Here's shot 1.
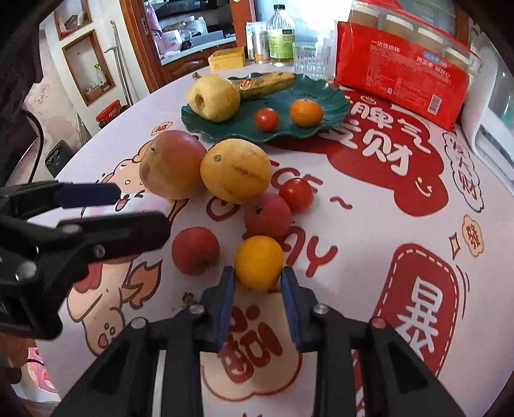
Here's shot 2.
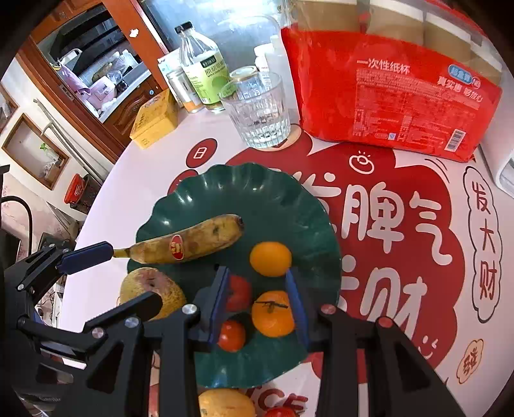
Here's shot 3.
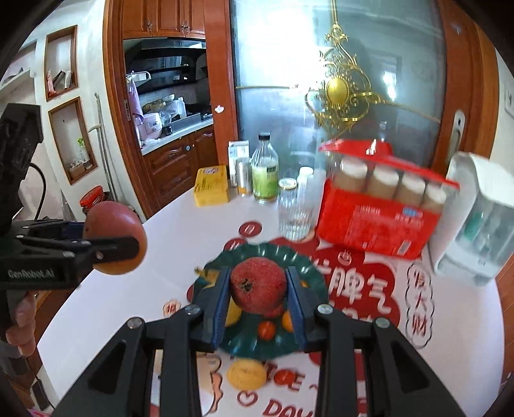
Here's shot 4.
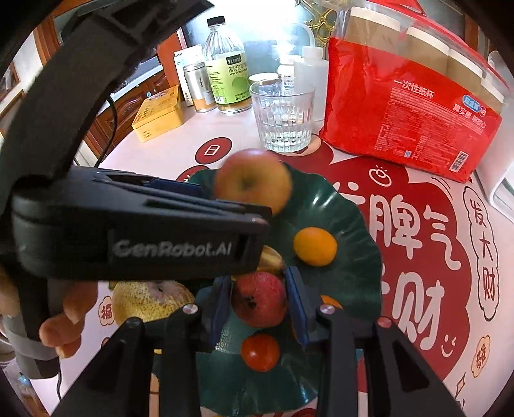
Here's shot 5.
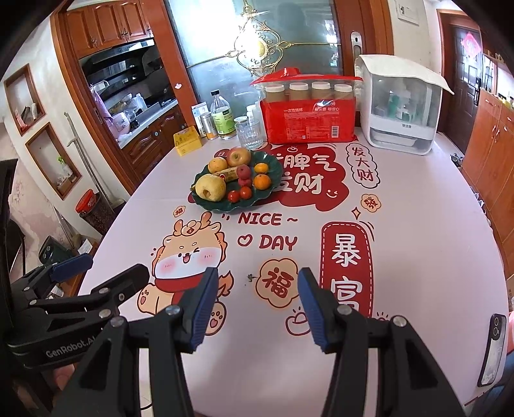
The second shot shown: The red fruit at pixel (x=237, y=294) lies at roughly fifteen centimetres from the camera.
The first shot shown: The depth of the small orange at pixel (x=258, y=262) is eleven centimetres.
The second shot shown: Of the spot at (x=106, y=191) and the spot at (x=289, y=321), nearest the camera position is the spot at (x=289, y=321).
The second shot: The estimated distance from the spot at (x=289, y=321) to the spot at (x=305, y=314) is seven centimetres.
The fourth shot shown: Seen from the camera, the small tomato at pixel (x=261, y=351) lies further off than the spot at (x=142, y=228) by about seven centimetres.
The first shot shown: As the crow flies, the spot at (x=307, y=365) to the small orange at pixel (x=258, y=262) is eight centimetres.
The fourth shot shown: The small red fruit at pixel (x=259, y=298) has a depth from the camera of ten centimetres.
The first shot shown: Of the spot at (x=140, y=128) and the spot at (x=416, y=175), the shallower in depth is the spot at (x=416, y=175).
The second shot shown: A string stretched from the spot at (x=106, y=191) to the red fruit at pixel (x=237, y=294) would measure forty-one centimetres.
